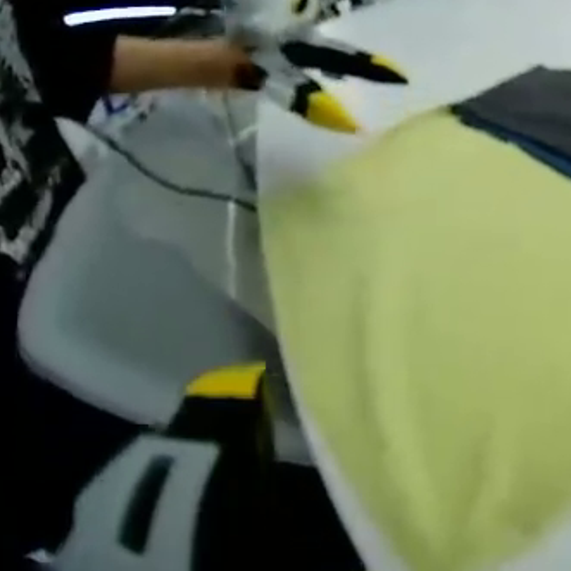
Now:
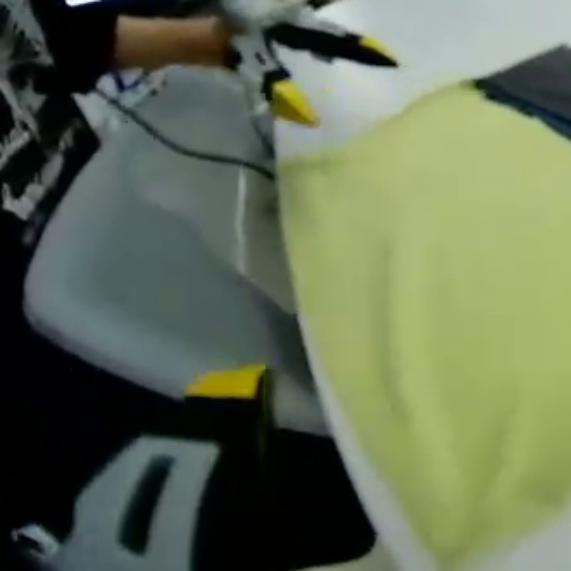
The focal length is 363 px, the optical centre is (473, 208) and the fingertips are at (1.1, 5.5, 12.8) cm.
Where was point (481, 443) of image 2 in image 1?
[458, 468]
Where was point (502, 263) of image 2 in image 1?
[476, 292]
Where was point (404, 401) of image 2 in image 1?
[382, 426]
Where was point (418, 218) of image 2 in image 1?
[394, 249]
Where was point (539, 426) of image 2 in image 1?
[516, 450]
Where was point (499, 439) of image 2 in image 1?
[476, 464]
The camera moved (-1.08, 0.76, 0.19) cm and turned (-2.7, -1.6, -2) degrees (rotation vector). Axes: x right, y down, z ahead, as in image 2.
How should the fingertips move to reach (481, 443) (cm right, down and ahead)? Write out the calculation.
In image 1: (458, 468)
Lens distortion: too large to triangulate
Depth by eye ≈ 13.9 cm
Right of the camera ≈ 0.3 cm
Down from the camera ≈ 10.6 cm
Offset = (right, down, depth) − fingertips = (0.3, 10.6, 13.9) − (1.1, 5.5, 12.8) = (-0.8, 5.1, 1.1) cm
Between the fingers? no
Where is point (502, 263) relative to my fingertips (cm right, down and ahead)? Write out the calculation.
In image 1: (476, 292)
Lens distortion: small
With the camera's turn undone = (476, 292) rotated by (2.7, 1.6, 2) degrees = (483, 274)
Disparity in x = 483 − 502 = -19 px
Pixels from centre = 483 − 473 = 10 px
Depth = (focal length × move right − pixels from centre × move ahead) / disparity = (363 × (-1.08) − 10 × 0.19) / (-19) = (-392.04 − 1.9) / (-19) = -393.94 / (-19) = 20.7 cm
Right of the camera = (x − centre x) × depth / focal length = (502 − 473) × 20.7 / 363 = 1.7 cm
Down from the camera = (y − centre y) × depth / focal length = (263 − 208) × 20.7 / 363 = 3.1 cm
Offset = (right, down, depth) − fingertips = (1.7, 3.1, 20.7) − (1.1, 5.5, 12.8) = (0.6, -2.4, 7.9) cm
Between the fingers? no
